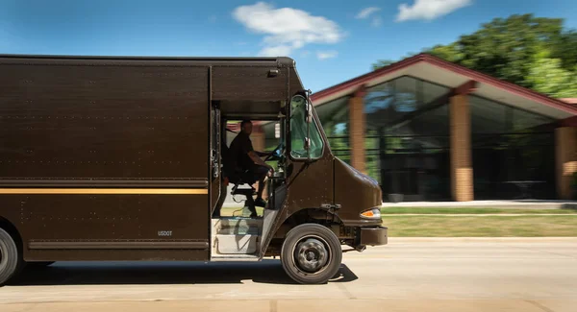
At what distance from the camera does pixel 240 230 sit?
6922mm

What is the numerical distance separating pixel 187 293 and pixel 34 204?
2304mm

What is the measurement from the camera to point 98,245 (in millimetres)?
6457

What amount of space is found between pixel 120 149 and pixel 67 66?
130cm

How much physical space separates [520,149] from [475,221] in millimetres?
7939

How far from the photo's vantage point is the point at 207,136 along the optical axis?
6523 millimetres

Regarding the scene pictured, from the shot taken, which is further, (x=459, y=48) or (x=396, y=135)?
(x=459, y=48)

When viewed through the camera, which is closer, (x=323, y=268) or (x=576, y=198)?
(x=323, y=268)

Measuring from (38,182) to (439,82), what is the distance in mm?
16273

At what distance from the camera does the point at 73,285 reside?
6.83 metres

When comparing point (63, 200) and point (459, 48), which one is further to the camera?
point (459, 48)

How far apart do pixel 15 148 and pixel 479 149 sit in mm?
17875

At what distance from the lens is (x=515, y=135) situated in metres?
20.3

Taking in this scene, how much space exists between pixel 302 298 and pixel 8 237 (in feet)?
13.0

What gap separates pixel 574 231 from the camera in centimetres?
1241

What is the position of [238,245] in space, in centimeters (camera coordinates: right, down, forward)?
(-69, 124, 684)

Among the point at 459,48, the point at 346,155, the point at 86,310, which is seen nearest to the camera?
the point at 86,310

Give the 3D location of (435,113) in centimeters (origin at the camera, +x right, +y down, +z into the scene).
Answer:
(589, -170, 1981)

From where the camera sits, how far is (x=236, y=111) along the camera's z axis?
740 cm

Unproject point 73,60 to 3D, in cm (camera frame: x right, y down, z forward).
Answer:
(-284, -127, 651)

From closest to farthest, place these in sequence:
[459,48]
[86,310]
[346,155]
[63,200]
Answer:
[86,310] < [63,200] < [346,155] < [459,48]

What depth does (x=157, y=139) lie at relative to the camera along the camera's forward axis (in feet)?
21.3

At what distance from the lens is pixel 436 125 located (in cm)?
1986
